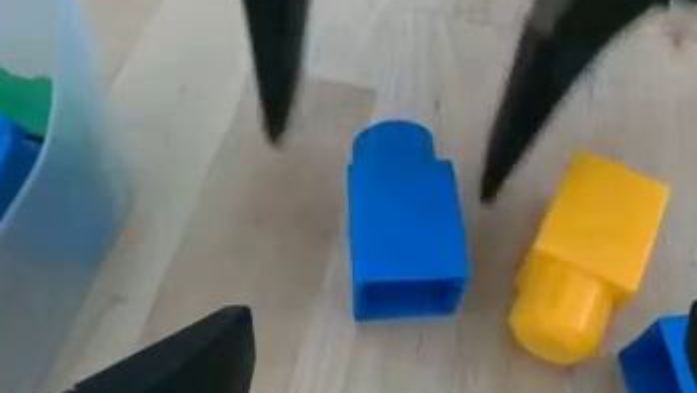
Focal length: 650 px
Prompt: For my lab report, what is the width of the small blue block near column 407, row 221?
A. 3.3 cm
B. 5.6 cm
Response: A

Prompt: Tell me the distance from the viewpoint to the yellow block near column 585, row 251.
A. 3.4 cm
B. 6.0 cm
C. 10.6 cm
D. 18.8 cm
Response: D

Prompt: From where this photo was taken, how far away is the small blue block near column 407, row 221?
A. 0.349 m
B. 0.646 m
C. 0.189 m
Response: C

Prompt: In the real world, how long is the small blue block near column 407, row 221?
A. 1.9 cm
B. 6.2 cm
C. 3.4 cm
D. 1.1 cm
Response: B

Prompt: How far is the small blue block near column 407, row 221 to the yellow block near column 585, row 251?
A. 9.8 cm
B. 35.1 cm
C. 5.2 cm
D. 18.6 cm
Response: C

